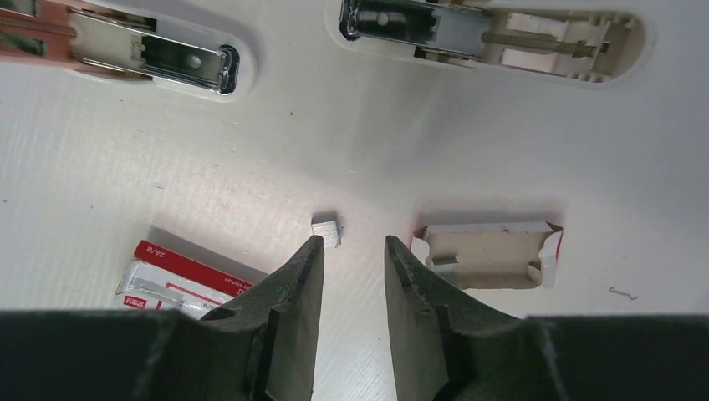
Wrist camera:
**Question:** How far do I shift left or right to line up with the box located at <168, 281>?
**Answer:** 0.089 metres left.

**Question:** Is the red label located at <154, 254> found on the right side of the jaws from the camera's view? Write 1 for yes and 0 for no.
**Answer:** 0

**Question:** How much reach is still needed along the approach axis to get level with the red label located at <154, 254>?
**Answer:** ~0.007 metres.

